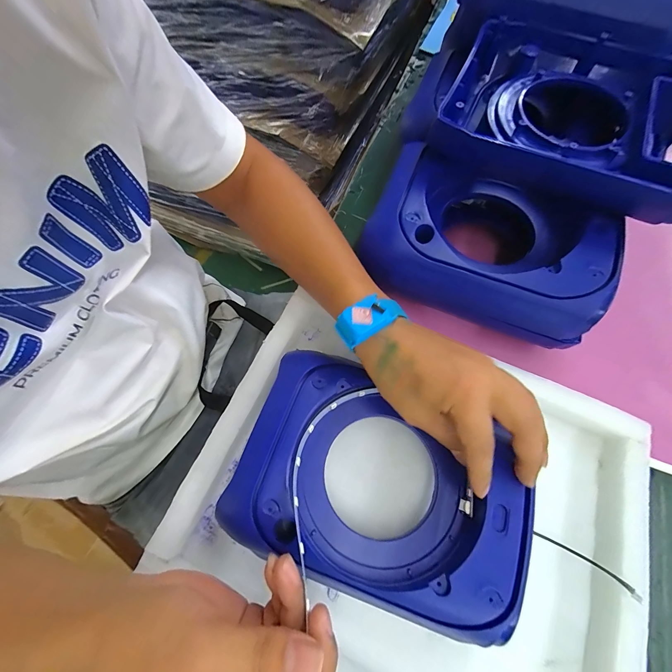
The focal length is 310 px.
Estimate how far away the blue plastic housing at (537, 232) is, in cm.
30.9
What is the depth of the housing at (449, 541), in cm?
24.6
